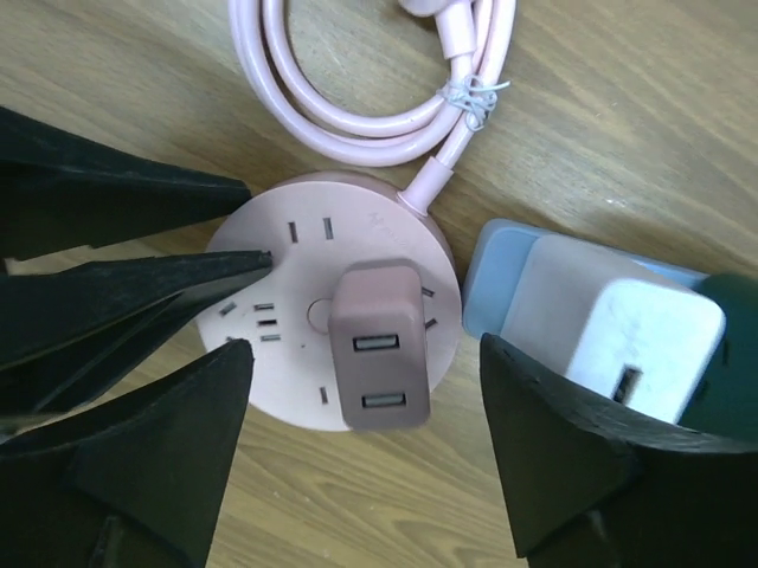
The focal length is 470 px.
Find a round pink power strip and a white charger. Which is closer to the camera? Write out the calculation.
Round pink power strip: at (322, 224), depth ≈ 16.8 cm
White charger: at (609, 324), depth ≈ 11.5 cm
Comparison: 11.5 < 16.8
Closer to the camera: white charger
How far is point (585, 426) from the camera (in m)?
0.077
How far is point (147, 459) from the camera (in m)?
0.086
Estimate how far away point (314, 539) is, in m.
0.249
